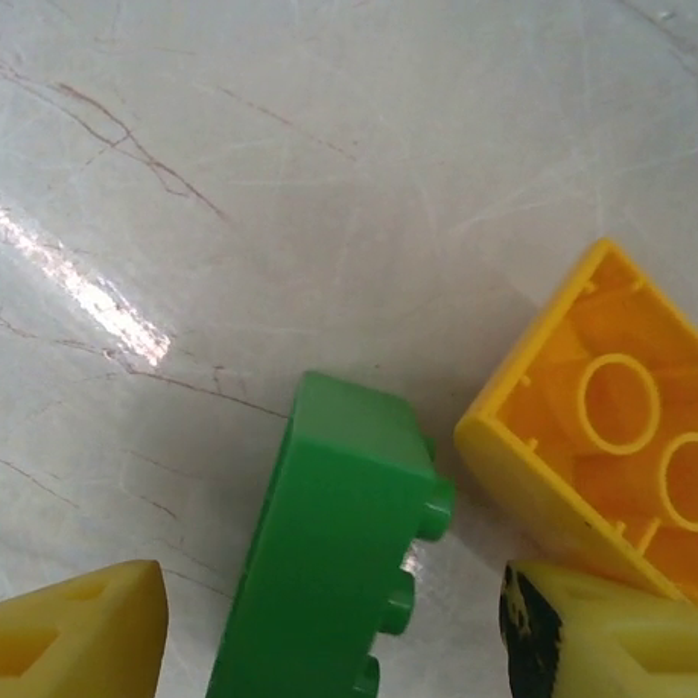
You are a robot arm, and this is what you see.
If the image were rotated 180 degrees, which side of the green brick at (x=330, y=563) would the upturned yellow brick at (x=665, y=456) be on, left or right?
left
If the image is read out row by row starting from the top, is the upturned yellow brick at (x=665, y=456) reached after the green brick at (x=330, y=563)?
no
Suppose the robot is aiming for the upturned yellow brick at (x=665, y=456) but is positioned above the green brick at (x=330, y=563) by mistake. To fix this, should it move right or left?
right
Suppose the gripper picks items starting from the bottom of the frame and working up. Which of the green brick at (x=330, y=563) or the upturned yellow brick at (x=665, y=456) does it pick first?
the green brick
